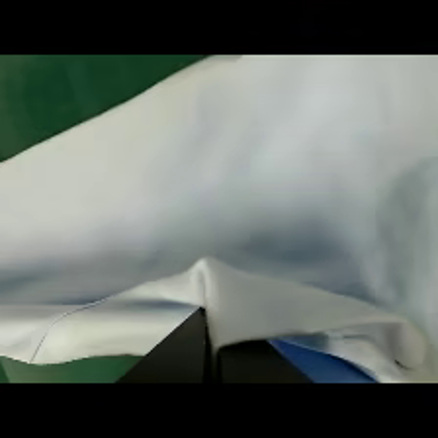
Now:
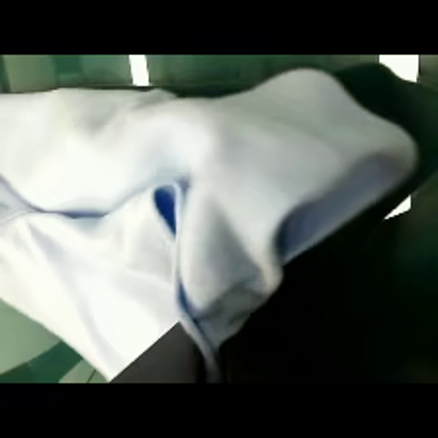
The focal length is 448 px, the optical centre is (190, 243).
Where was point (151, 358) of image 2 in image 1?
on the gripper
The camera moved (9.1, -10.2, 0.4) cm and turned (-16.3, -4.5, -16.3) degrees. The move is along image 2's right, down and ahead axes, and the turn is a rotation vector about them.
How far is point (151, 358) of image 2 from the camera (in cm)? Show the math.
Same point in image 1: it moves with the camera, so can't triangulate
Estimated depth ≈ 14.1 cm
